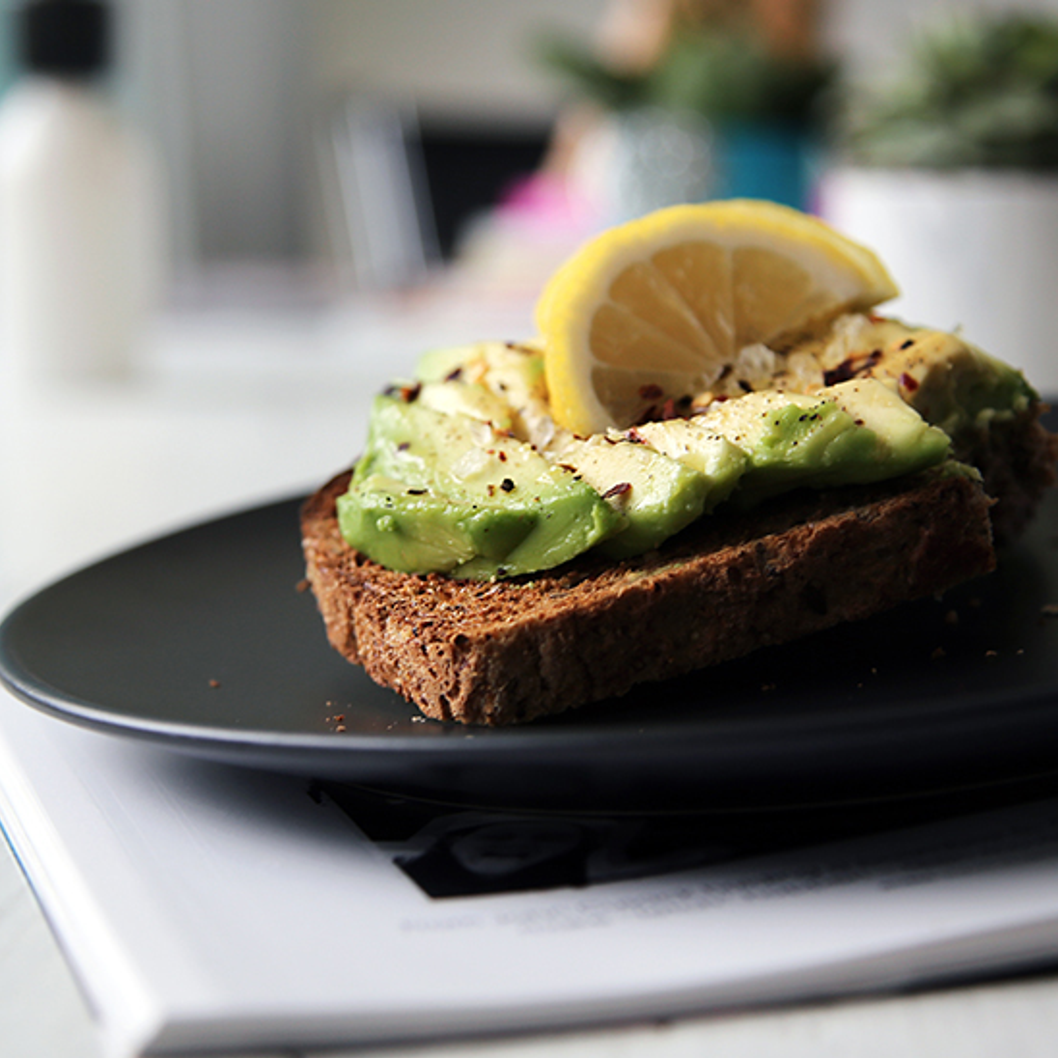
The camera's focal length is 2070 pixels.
In this photo, of the lemon slice seen at column 690, row 302 and the avocado toast, the more distant one is the lemon slice.
Weighing the potted plant seen at column 1014, row 199 against the toast slice seen at column 647, row 595 for camera distance, the nearer is the toast slice.
